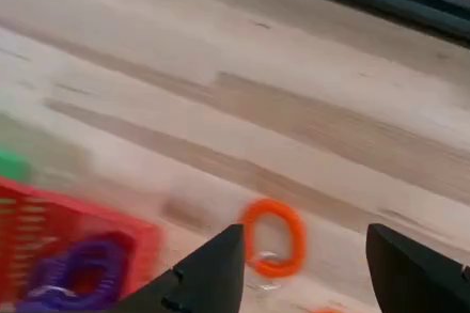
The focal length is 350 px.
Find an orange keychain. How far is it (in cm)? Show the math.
Position in the image: (270, 269)
Endpoints: (269, 199), (279, 277)
Span in the image = sqrt((279 - 269)^2 + (277 - 199)^2) = 79 px
Physical span: about 5.5 cm
Distance = focal length * physical span / span in the image = 350 * 5.5 / 79 = 24.4 cm
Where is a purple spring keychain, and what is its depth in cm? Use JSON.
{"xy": [97, 252], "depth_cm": 24.6}
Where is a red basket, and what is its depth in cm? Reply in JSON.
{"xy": [21, 221], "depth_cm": 24.0}
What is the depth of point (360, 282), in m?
0.238
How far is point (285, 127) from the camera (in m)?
0.240
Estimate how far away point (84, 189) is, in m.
0.254
